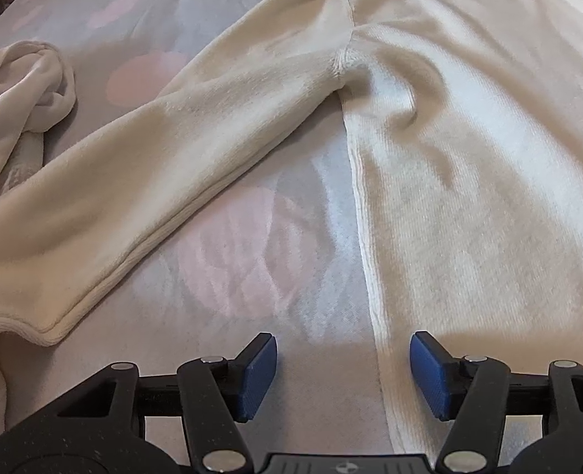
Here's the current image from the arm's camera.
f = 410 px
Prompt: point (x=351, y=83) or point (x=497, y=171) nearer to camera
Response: Point (x=497, y=171)

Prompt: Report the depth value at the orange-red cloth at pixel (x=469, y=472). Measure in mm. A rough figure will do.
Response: Not found

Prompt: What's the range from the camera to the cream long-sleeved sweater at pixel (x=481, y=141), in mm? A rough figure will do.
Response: About 210 millimeters

